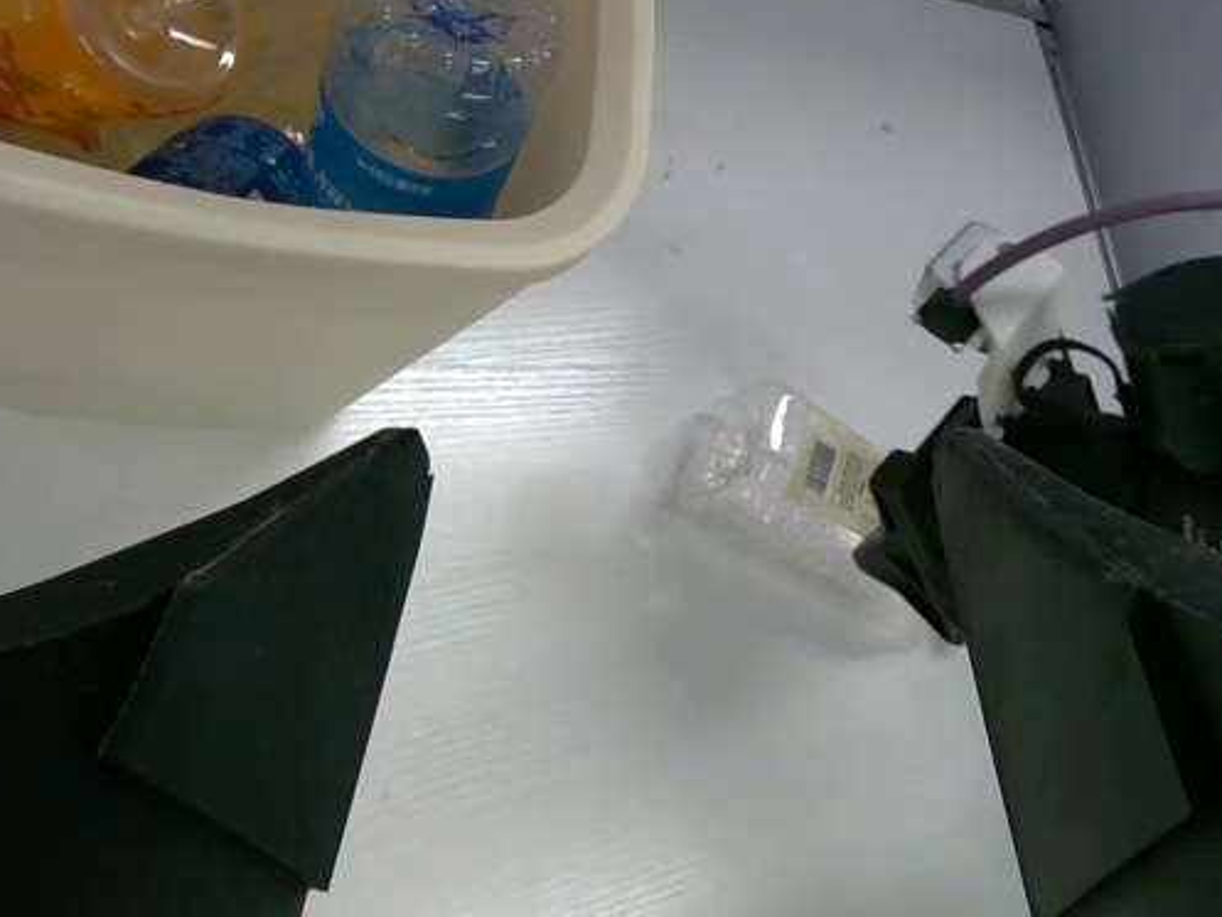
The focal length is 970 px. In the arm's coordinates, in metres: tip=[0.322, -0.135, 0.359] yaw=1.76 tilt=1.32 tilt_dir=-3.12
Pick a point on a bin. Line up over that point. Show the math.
Bin: at (87, 291)
Where the gripper would land: (279, 629)
Offset right in the image ≈ -0.089 m
Offset up in the image ≈ 0.059 m
Image right, in the arm's axes = (cos(yaw), sin(yaw)) = (cos(1.76), sin(1.76)) = (-0.188, 0.982)
Image up, in the arm's axes = (-sin(yaw), cos(yaw)) = (-0.982, -0.188)
Move = offset right × image right + offset up × image up = -0.089 × (-0.188, 0.982) + 0.059 × (-0.982, -0.188) = (-0.041, -0.098) m
Goal = tip + move = (0.322, -0.135) + (-0.041, -0.098) = (0.281, -0.233) m
Length of the move = √((-0.041)² + (-0.098)²) = 0.106 m
Lined up before moving (within 0.02 m)? 0.106 ≥ 0.02, so no
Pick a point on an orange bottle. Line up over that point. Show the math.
Orange bottle: at (94, 18)
Where the gripper would land: (279, 629)
Offset right in the image ≈ -0.105 m
Offset up in the image ≈ 0.153 m
Image right, in the arm's axes = (cos(yaw), sin(yaw)) = (cos(1.76), sin(1.76)) = (-0.188, 0.982)
Image up, in the arm's axes = (-sin(yaw), cos(yaw)) = (-0.982, -0.188)
Move = offset right × image right + offset up × image up = -0.105 × (-0.188, 0.982) + 0.153 × (-0.982, -0.188) = (-0.131, -0.132) m
Goal = tip + move = (0.322, -0.135) + (-0.131, -0.132) = (0.191, -0.267) m
Length of the move = √((-0.131)² + (-0.132)²) = 0.186 m
Lined up before moving (within 0.02 m)? 0.186 ≥ 0.02, so no
